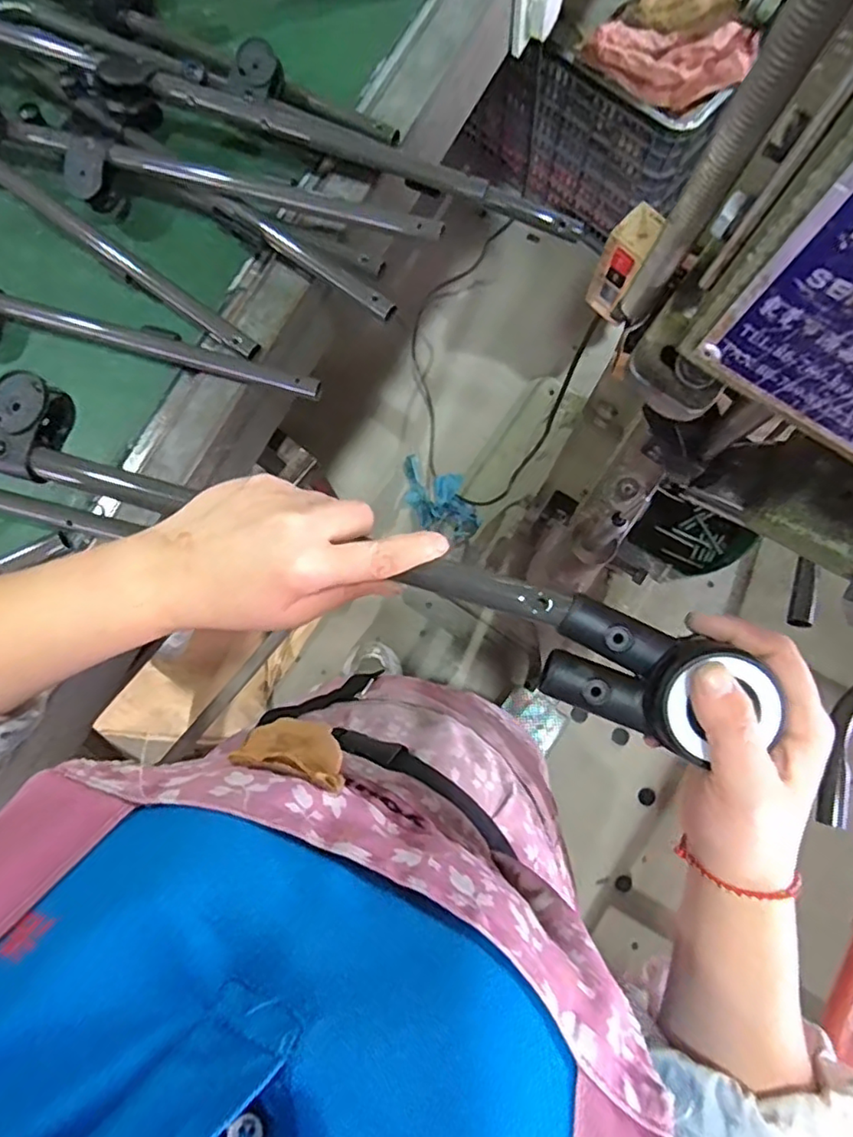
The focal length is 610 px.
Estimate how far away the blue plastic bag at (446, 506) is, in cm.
133.6
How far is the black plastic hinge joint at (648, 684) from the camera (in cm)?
28.8
